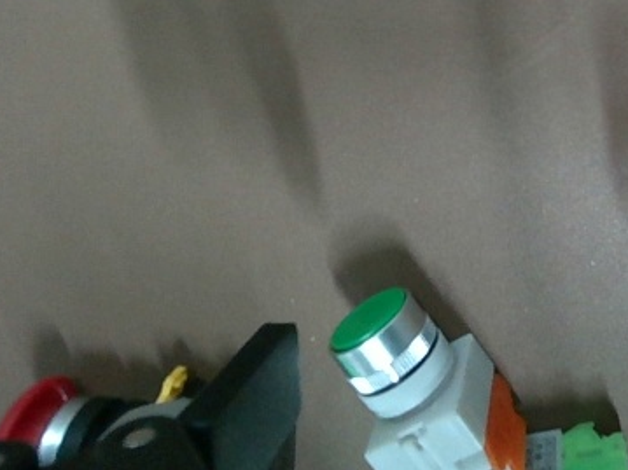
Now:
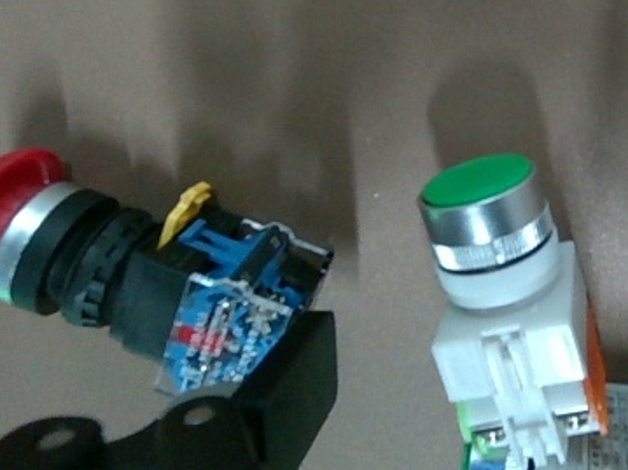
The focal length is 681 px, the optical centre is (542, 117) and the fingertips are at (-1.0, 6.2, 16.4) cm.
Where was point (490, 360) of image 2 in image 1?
[410, 454]
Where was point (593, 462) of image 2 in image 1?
out of view
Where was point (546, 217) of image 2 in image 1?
[429, 327]
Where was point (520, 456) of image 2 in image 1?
out of view
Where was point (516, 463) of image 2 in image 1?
out of view
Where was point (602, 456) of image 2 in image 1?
out of view
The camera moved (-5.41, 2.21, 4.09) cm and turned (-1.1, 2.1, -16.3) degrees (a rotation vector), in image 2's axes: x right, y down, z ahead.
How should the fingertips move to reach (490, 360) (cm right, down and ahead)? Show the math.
In image 1: (410, 454)
Lens distortion: small
With the camera's turn undone = (410, 454) rotated by (1.1, -2.1, 16.3) degrees = (298, 387)
Shift in x = 298 - 490 = -192 px
Pixels from centre = 298 - 542 = -244 px
Depth = (focal length * move right - pixels from centre * move ahead) / shift = (681 * (-5.41) - (-244) * 4.09) / (-192) = (-3684.21 - (-997.96)) / (-192) = -2686.25 / (-192) = 14.0 cm
Right of the camera = (x - centre x) * depth / focal length = (490 - 542) * 14.0 / 681 = -1.1 cm
Down from the camera = (y - centre y) * depth / focal length = (360 - 117) * 14.0 / 681 = 5.0 cm
Offset = (right, down, depth) - fingertips = (-1.1, 5.0, 14.0) - (-1.0, 6.2, 16.4) = (-0.1, -1.2, -2.4) cm
Between the fingers? maybe
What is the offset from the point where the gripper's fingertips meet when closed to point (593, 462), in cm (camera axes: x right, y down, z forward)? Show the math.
In image 1: out of view, so can't triangulate
Depth by eye ≈ 15.1 cm
Right of the camera = (x - centre x) * depth / focal length = (593 - 542) * 15.1 / 681 = 1.1 cm
Down from the camera = (y - centre y) * depth / focal length = (462 - 117) * 15.1 / 681 = 7.6 cm
Offset = (right, down, depth) - fingertips = (1.1, 7.6, 15.1) - (-1.0, 6.2, 16.4) = (2.1, 1.4, -1.3) cm
Between the fingers? maybe
